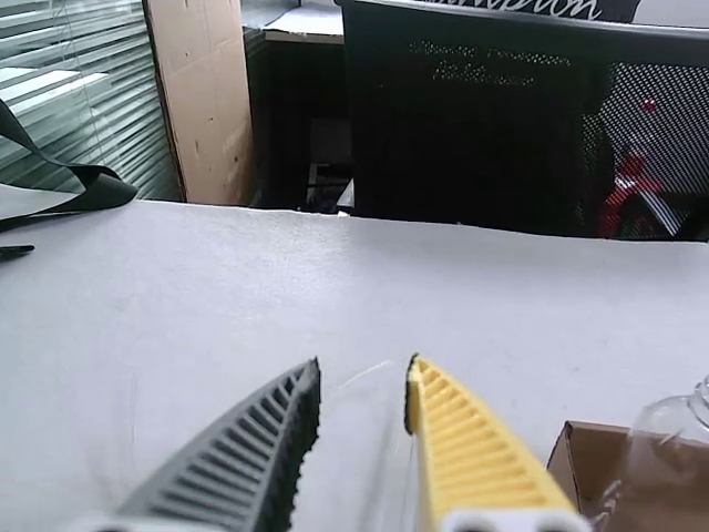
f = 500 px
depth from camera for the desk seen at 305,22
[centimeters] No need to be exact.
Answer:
Approximately 174 centimeters
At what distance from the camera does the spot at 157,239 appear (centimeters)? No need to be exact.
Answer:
Approximately 47 centimeters
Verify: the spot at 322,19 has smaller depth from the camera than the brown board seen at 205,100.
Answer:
No
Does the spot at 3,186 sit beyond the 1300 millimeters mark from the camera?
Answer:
No
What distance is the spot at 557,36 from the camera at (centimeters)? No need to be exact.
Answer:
Approximately 40 centimeters
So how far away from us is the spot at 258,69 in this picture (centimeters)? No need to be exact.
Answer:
Approximately 159 centimeters
